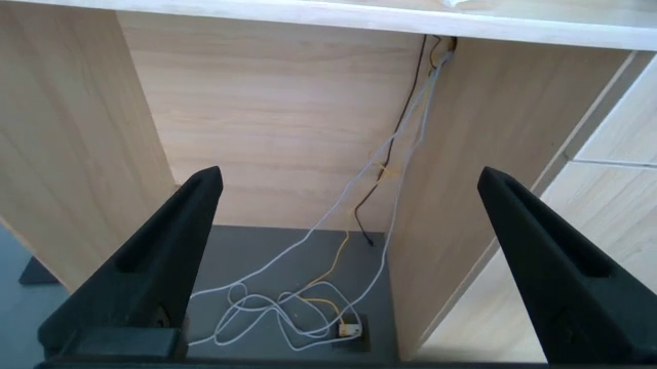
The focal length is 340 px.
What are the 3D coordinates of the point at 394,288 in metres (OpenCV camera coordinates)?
(0.216, 0.295, 1.134)

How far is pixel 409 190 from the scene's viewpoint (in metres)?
1.030

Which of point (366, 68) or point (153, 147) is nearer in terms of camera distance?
point (366, 68)

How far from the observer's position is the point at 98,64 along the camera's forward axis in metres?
0.733

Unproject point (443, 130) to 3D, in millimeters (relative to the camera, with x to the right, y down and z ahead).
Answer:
(263, -148, 793)

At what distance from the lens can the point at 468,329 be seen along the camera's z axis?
2.575 feet

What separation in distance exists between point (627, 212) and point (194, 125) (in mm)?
948

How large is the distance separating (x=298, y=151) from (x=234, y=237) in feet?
1.404

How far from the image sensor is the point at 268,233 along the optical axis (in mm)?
1273

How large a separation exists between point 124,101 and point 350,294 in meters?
0.835

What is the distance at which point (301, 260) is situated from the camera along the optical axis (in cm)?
121.0

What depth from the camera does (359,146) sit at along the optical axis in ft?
3.353

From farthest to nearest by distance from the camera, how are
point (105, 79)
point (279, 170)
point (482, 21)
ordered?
1. point (279, 170)
2. point (105, 79)
3. point (482, 21)

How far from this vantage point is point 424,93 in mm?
868

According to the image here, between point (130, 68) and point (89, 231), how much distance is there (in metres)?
0.396

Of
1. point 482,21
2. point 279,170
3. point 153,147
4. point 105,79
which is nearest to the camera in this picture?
point 482,21

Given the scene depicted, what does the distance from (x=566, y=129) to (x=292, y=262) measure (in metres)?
0.932

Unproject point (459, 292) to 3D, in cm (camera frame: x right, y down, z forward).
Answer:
(25.4, 18.5, 68.2)

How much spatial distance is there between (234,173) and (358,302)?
568mm

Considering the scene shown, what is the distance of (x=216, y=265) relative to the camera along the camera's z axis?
1.181 metres

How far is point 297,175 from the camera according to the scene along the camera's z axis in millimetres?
1112

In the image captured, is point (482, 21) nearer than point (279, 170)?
Yes

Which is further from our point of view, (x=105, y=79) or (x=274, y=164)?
(x=274, y=164)
